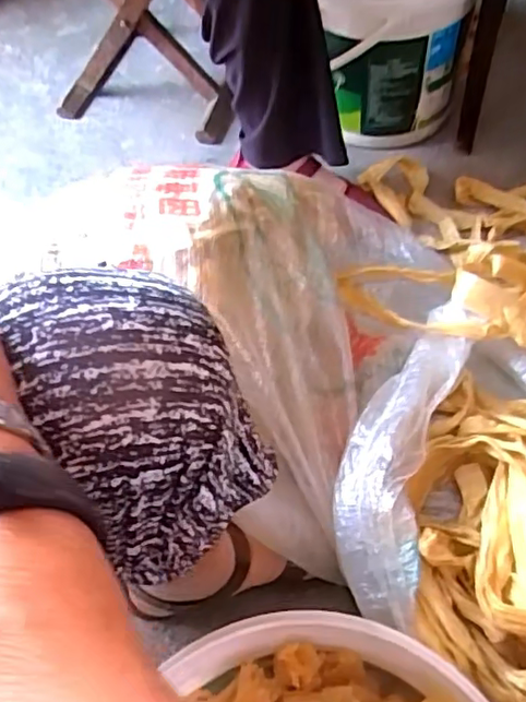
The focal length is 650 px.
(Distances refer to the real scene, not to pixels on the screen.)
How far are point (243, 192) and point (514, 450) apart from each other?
1.185 feet

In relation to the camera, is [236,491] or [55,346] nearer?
[55,346]

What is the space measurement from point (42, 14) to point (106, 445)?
1.275 m

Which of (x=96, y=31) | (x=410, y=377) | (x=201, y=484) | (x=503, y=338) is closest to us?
(x=201, y=484)

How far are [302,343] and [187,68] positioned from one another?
0.571 metres

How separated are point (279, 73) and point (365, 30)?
0.536ft

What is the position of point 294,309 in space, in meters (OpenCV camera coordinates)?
(0.032, -0.043, 0.655)

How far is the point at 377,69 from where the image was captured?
0.853 m

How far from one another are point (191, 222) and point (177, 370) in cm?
34.3

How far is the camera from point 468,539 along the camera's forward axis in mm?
601

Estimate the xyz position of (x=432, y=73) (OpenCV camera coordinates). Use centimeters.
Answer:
(24.0, -39.2, 88.5)

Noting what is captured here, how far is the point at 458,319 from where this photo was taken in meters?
0.733

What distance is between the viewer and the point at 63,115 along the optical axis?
1.075 m

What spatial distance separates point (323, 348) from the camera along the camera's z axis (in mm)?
652

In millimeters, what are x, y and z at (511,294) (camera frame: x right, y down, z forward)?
(297, -68, 754)

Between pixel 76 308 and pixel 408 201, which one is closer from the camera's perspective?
pixel 76 308

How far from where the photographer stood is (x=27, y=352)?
0.236 meters

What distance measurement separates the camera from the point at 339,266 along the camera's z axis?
0.799 m

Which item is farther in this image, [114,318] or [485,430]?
[485,430]

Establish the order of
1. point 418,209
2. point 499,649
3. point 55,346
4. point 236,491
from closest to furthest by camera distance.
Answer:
point 55,346 → point 236,491 → point 499,649 → point 418,209

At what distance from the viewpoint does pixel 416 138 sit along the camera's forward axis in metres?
0.984

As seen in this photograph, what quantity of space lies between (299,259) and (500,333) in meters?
0.246

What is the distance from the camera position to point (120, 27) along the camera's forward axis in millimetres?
935
